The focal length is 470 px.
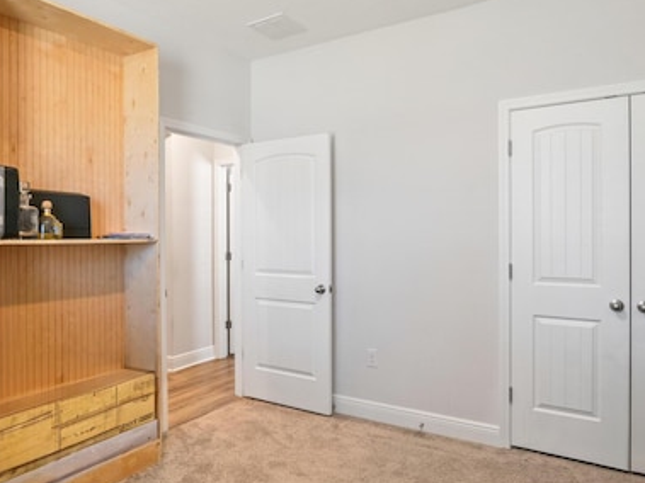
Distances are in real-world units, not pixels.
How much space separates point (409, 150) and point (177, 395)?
8.94 feet

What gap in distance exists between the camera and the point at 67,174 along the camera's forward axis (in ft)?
8.73

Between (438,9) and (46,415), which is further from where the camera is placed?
(438,9)

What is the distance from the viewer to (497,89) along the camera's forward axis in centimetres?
293

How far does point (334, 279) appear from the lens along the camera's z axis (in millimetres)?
3596

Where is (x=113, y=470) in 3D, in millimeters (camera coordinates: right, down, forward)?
(-1099, 1208, 2518)

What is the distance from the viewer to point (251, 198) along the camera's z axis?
3879mm

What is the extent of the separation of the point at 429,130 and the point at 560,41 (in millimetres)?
914

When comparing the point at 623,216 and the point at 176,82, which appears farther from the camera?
the point at 176,82

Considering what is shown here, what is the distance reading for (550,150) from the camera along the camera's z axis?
2.75 meters

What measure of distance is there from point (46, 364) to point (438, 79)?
292 cm

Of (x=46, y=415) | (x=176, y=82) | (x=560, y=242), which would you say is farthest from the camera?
(x=176, y=82)

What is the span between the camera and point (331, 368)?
3513mm

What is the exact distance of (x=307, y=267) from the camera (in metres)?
3.60

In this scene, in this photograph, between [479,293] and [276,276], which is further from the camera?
[276,276]

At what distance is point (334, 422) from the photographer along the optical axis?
3.38m

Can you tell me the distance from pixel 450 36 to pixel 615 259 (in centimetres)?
174

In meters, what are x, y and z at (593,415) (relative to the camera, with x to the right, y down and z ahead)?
(1.57, 1.01, 2.66)

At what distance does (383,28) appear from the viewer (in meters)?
3.35

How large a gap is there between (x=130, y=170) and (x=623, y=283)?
2.94 m

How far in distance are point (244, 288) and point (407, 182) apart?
1.60 m

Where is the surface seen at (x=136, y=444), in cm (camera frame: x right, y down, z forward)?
(-103, 114, 266)

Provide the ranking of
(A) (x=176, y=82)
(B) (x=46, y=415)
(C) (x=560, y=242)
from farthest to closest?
1. (A) (x=176, y=82)
2. (C) (x=560, y=242)
3. (B) (x=46, y=415)
